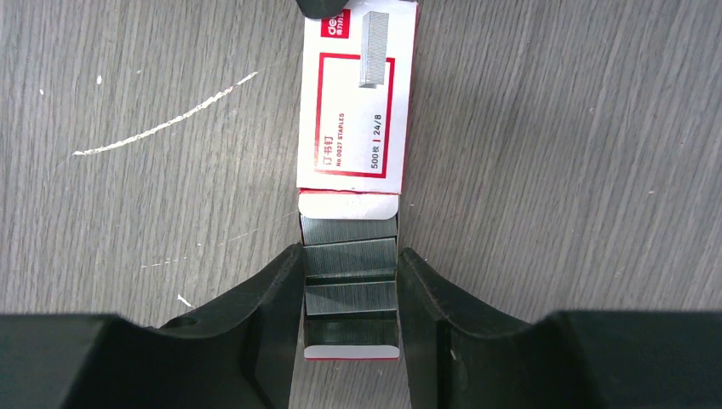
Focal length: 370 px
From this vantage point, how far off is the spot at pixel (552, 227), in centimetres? 15.1 centimetres
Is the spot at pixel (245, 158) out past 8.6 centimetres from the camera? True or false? True
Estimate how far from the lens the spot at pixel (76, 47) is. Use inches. 5.5 inches
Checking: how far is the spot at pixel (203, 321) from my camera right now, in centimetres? 7.3 centimetres
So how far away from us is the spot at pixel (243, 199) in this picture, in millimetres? 149 millimetres
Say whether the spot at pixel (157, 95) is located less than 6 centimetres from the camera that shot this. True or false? False
